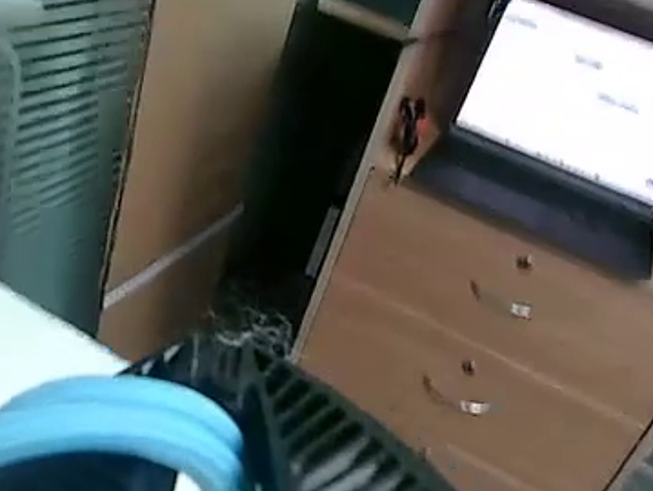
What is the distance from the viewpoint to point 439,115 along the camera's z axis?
140.4cm

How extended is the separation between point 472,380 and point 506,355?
0.076 meters

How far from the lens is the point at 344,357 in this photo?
4.697 feet

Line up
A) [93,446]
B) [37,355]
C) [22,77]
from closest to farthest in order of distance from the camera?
1. [93,446]
2. [37,355]
3. [22,77]

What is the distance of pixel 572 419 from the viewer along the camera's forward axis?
1333 mm

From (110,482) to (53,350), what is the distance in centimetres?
43.4

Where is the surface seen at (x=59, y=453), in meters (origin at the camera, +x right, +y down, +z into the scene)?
(-0.035, 0.027, 0.104)

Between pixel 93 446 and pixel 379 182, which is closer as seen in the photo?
pixel 93 446

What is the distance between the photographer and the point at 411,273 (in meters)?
1.328

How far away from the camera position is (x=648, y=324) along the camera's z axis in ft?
4.046

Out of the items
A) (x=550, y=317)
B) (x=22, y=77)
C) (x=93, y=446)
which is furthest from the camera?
(x=550, y=317)

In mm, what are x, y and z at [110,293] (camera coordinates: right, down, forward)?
(-344, 77, 1285)

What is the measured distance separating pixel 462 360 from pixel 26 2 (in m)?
0.856

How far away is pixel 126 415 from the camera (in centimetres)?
10.8

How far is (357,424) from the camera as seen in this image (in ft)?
0.375

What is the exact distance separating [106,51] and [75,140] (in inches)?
4.93

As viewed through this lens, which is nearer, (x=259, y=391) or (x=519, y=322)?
(x=259, y=391)

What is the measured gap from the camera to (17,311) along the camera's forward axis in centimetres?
52.4

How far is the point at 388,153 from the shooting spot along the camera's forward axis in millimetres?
1314

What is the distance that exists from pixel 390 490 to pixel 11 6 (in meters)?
0.890

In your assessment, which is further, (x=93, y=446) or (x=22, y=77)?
(x=22, y=77)

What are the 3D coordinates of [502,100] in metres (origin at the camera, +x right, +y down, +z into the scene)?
(0.279, -0.231, 1.347)
